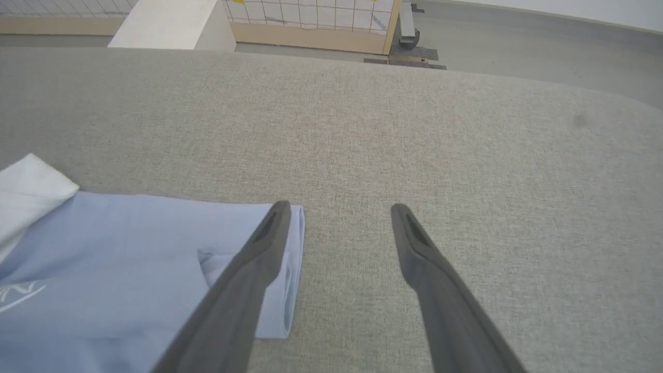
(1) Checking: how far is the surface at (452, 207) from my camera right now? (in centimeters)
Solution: around 19.9cm
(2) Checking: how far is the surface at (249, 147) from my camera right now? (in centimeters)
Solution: around 21.5cm
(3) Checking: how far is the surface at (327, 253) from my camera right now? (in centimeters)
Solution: around 18.3cm
